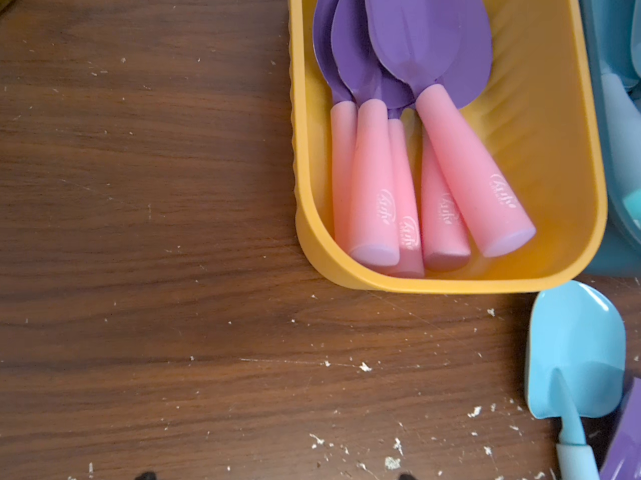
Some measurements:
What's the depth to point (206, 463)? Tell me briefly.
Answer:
0.175 meters, roughly.
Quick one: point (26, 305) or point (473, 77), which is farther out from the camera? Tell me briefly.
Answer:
Point (473, 77), I'd say.
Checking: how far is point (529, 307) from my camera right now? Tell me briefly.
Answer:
0.258 meters or so.
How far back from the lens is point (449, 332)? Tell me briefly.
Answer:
Depth: 0.236 meters.
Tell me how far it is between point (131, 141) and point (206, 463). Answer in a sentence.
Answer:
I'd say 0.191 meters.
